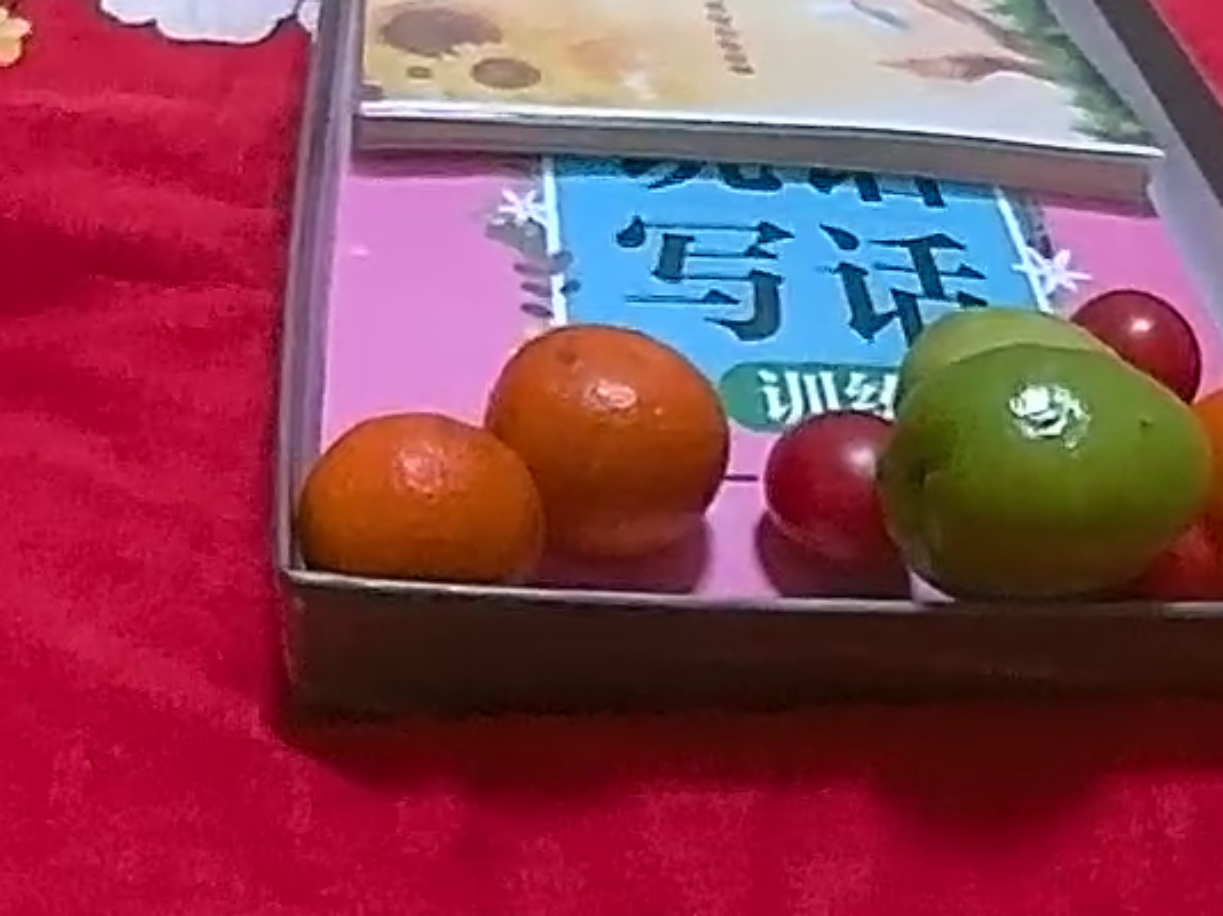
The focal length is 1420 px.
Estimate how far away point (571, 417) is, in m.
0.226
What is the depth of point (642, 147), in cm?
31.4
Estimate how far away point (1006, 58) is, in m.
0.367
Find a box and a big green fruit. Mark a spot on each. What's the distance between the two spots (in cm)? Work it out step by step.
Box: pixel (420, 273), depth: about 28.4 cm
Big green fruit: pixel (1031, 470), depth: about 21.3 cm
Gap in the image plane: about 12.1 cm
Depth gap = 28.4 - 21.3 = 7.1 cm
Total distance = sqrt(gap in the image plane^2 + depth gap^2) = sqrt(12.1^2 + 7.1^2) = 14.0 cm
